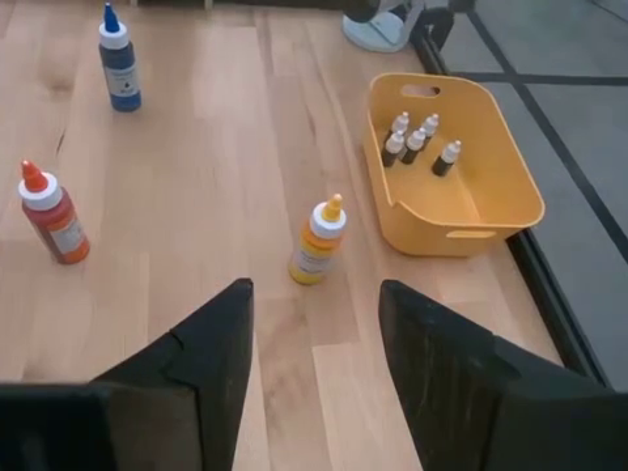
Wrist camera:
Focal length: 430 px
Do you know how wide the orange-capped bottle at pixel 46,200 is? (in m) Best guess: 0.033 m.
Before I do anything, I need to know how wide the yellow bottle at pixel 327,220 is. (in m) Approximately 0.031 m.
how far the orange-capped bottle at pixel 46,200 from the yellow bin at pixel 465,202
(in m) approx 0.425 m
